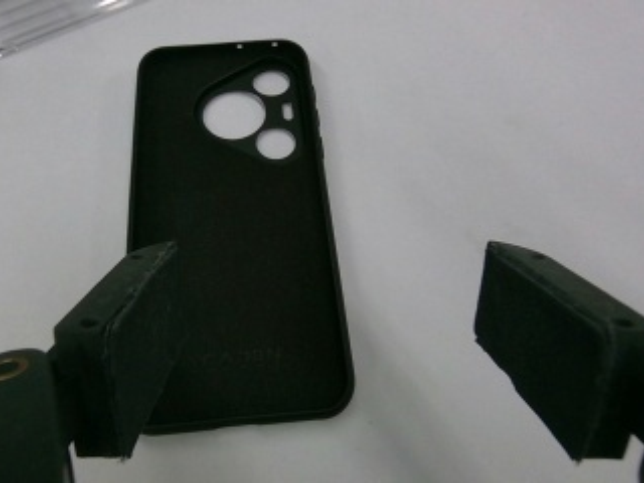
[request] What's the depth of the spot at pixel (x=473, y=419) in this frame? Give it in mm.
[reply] Around 154 millimetres.
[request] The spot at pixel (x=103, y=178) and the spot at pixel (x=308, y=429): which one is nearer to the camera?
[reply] The spot at pixel (x=308, y=429).
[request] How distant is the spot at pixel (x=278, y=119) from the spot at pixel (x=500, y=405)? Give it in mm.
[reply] Around 146 millimetres.
